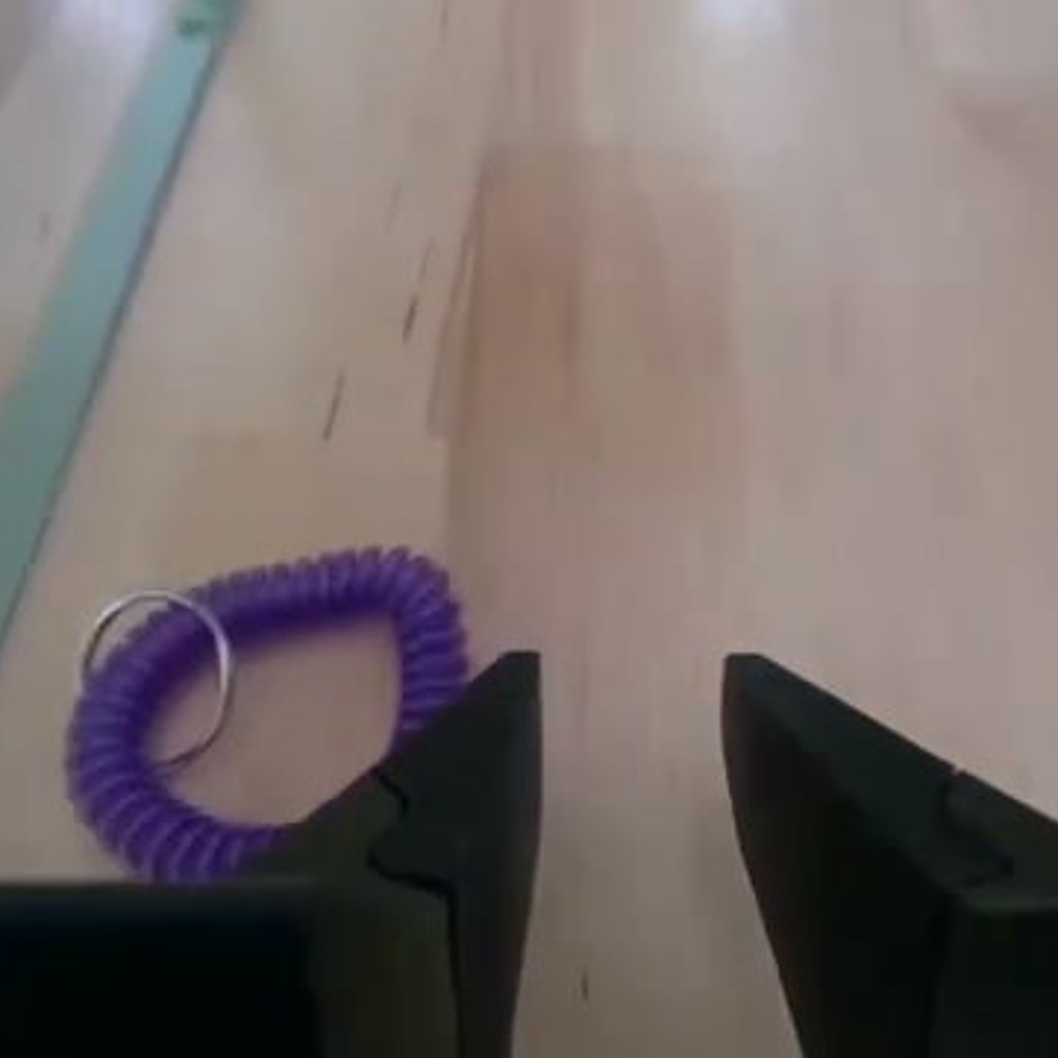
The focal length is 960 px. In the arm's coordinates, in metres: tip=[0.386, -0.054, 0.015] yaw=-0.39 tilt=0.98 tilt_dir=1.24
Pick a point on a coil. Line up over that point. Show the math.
Coil: at (236, 721)
Where the gripper would land: (641, 761)
Error right in the image ~ -0.055 m
Error up in the image ~ 0.007 m
Image right, in the arm's axes = (cos(yaw), sin(yaw)) = (cos(-0.39), sin(-0.39)) = (0.925, -0.380)
Image up, in the arm's axes = (-sin(yaw), cos(yaw)) = (0.380, 0.925)
Move = error right * image right + error up * image up = -0.055 * (0.925, -0.380) + 0.007 * (0.380, 0.925) = (-0.048, 0.027) m
Goal = tip + move = (0.386, -0.054) + (-0.048, 0.027) = (0.338, -0.027) m
Distance to move = sqrt((-0.048)**2 + 0.027**2) = 0.055 m
Lined up to begin with (within 0.02 m)? 0.055 >= 0.02, so no
